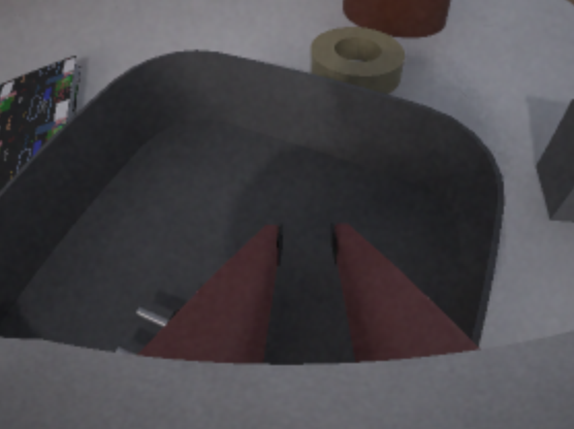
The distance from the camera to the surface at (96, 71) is 10.9 in.
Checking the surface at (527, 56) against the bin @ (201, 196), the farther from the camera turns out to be the surface at (527, 56).
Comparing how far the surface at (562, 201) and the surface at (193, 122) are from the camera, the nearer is the surface at (562, 201).
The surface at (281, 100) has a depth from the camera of 7.6 in.
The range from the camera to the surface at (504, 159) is 8.1 in.
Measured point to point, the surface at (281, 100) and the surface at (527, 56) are 9.2 in apart.
